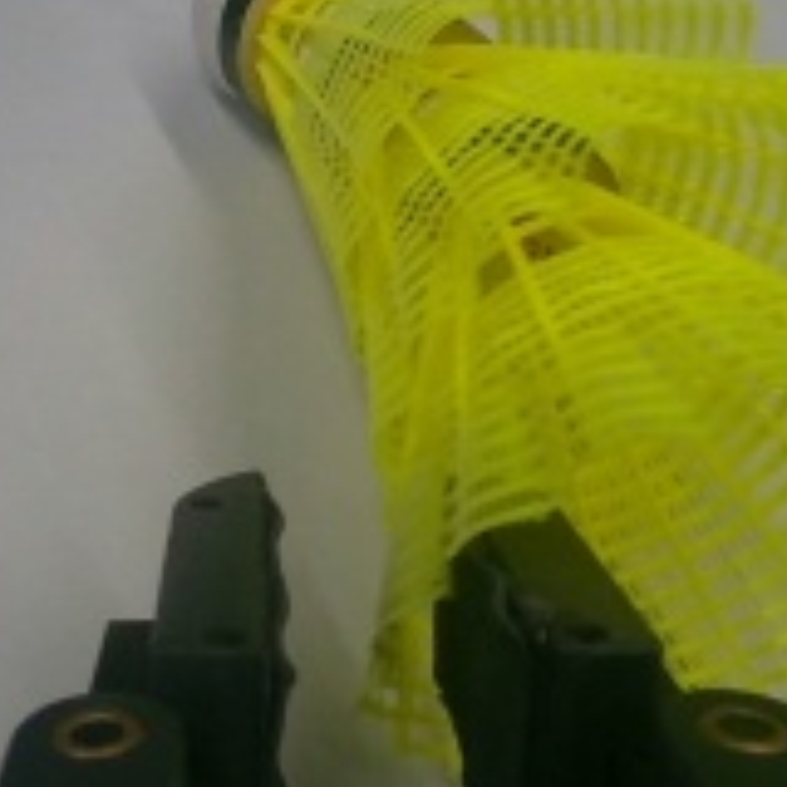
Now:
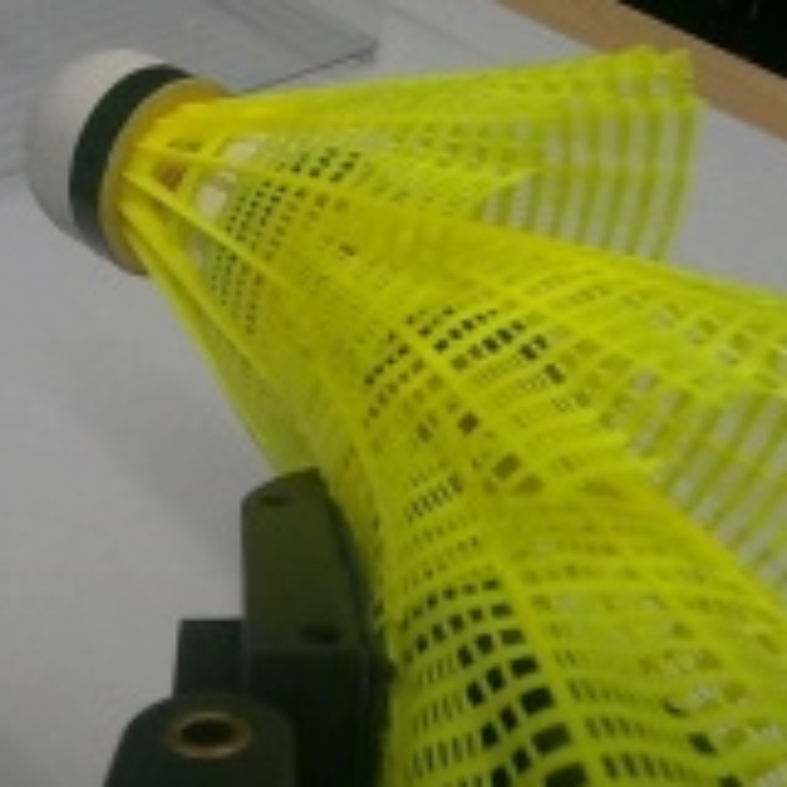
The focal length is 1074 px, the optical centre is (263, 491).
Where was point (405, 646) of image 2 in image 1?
moved
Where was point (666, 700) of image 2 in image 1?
moved
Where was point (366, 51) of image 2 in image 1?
out of view
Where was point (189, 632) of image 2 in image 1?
on the gripper
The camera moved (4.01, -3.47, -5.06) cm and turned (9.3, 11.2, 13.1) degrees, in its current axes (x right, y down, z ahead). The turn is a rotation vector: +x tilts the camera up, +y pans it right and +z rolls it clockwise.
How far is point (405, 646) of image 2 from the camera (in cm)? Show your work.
Same point in image 1: it moved, so can't triangulate
Estimated depth ≈ 8.4 cm
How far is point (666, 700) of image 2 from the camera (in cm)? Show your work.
Same point in image 1: it moved, so can't triangulate
Estimated depth ≈ 7.4 cm
